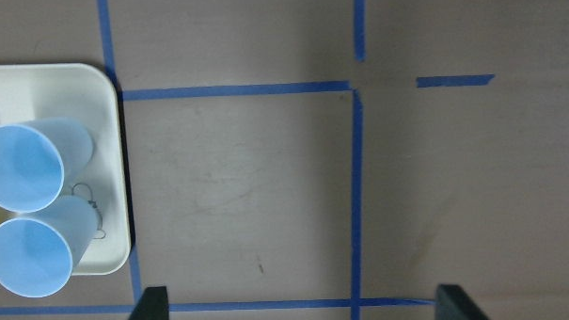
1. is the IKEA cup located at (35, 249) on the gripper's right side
no
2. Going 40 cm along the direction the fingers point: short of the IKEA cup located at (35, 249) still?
no
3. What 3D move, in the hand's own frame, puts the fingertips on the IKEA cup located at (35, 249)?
24.2 cm to the left, 8.3 cm down, 25.7 cm forward
